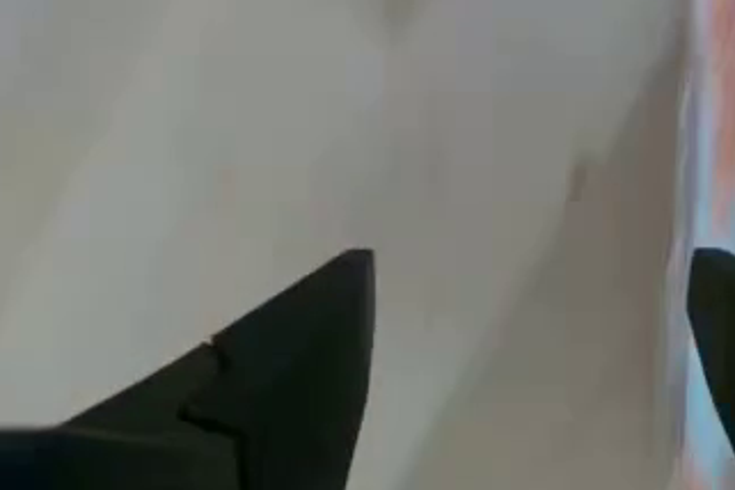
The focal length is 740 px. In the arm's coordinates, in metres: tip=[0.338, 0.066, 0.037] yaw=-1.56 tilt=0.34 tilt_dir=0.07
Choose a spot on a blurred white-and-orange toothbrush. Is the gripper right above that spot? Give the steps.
Blurred white-and-orange toothbrush: at (715, 140)
Spot straight below the gripper: (517, 238)
Error right in the picture ~ 0.039 m
Error up in the picture ~ 0.020 m
Picture right, in the arm's axes = (cos(yaw), sin(yaw)) = (cos(-1.56), sin(-1.56)) = (0.011, -1.000)
Picture up, in the arm's axes = (-sin(yaw), cos(yaw)) = (1.000, 0.011)
Move = error right * picture right + error up * picture up = 0.039 * (0.011, -1.000) + 0.020 * (1.000, 0.011) = (0.020, -0.039) m
New position = tip + move = (0.338, 0.066) + (0.020, -0.039) = (0.358, 0.027) m
Length of the move = sqrt(0.020**2 + (-0.039)**2) = 0.044 m
Lined up (within 0.02 m)? 0.044 >= 0.02, so no
